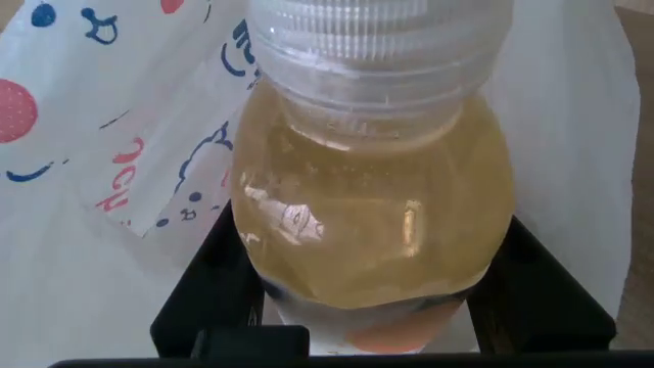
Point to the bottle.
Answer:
[378,204]

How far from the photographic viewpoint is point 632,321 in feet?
0.51

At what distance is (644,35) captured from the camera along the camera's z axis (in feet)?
0.84
